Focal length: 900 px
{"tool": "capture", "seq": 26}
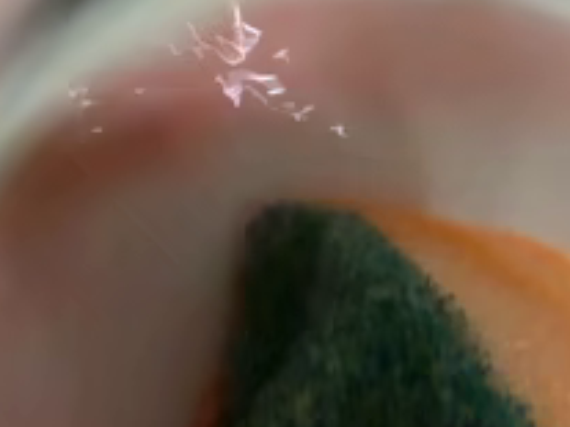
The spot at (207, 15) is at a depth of 9.9cm.
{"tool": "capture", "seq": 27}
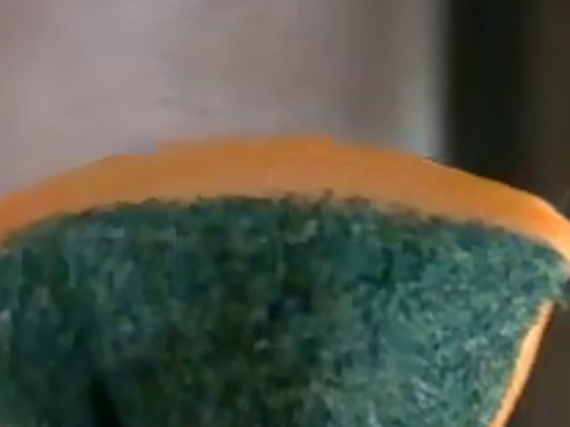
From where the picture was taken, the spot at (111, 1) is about 17.4cm away.
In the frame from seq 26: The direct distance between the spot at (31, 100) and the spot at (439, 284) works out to 5.4cm.
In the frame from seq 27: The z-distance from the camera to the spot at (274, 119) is 17.6cm.
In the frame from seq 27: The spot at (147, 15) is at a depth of 17.5cm.
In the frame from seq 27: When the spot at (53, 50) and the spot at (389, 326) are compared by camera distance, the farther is the spot at (53, 50).
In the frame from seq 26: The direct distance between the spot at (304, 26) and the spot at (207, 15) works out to 1.3cm.
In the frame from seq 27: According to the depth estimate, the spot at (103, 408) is 7.4cm from the camera.
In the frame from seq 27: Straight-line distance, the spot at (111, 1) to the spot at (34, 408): 11.5cm.
